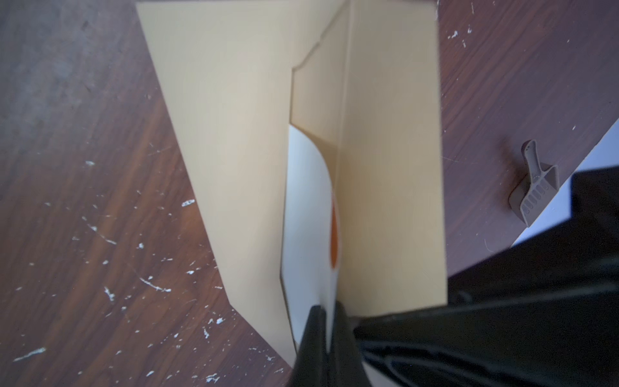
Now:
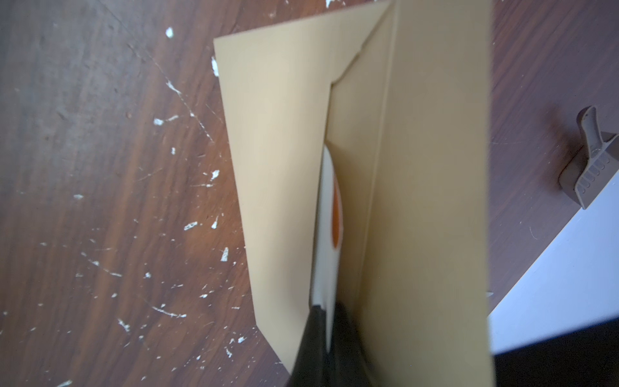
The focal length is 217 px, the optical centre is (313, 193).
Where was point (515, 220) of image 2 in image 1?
[469, 231]
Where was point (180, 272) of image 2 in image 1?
[171, 247]
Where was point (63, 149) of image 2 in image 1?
[84, 118]
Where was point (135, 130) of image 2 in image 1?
[152, 110]
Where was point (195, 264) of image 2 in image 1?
[186, 241]
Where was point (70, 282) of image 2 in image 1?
[66, 244]
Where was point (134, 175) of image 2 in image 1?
[144, 150]
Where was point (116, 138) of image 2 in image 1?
[133, 114]
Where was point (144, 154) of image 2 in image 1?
[156, 132]
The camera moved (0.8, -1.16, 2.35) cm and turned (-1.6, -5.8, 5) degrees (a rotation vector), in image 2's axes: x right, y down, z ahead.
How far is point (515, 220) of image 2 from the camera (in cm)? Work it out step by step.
Same point in image 1: (469, 231)
Lens distortion: small
With the camera's turn undone = (469, 231) rotated by (1.6, 5.8, -5) degrees = (507, 212)
Parallax in x = 507 - 515 = -8 px, too small to triangulate
Depth by eye ≈ 32.9 cm
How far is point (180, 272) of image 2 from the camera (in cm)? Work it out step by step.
Same point in image 1: (171, 247)
Lens distortion: small
With the camera's turn undone = (171, 247) rotated by (1.6, 5.8, -5) degrees = (206, 248)
Parallax in x = 206 - 180 = 26 px
Pixels from centre = 206 - 313 = -107 px
Depth = (focal length · move right - pixels from centre · move ahead) / parallax = (217 · 0.8 - (-107) · 2.35) / 26 = (173.6 - (-251.45)) / 26 = 425.05 / 26 = 16.3 cm
